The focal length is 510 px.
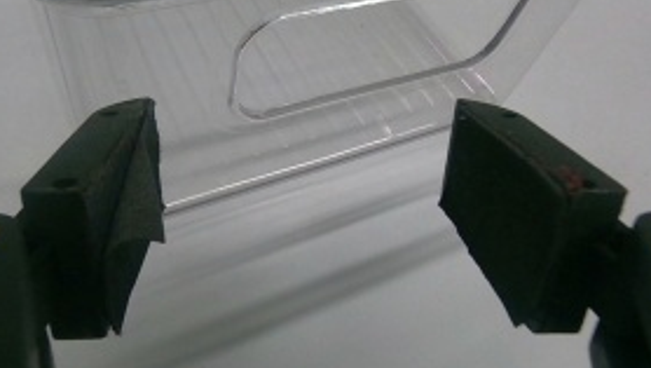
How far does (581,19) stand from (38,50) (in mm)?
249

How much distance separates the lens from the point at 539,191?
0.085 m

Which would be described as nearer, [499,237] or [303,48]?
[499,237]

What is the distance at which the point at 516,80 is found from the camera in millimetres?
204

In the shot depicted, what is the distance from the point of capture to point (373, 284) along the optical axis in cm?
15.7

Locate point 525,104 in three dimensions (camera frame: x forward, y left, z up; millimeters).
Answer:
(215, -81, 33)

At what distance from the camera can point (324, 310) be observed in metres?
0.149

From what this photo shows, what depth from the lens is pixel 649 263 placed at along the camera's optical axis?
0.073 meters

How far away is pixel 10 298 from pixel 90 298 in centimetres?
1.7

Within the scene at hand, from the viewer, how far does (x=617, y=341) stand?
0.077 m

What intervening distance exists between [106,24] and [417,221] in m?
0.117

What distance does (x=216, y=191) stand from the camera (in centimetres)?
16.0

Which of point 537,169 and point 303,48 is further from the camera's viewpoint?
point 303,48

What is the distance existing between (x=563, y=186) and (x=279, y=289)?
3.50 inches

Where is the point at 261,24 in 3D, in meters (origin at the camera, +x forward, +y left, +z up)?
(0.105, 0.014, 0.033)

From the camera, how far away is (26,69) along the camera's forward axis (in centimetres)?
16.7

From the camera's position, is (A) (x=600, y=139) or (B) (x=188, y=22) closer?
(B) (x=188, y=22)
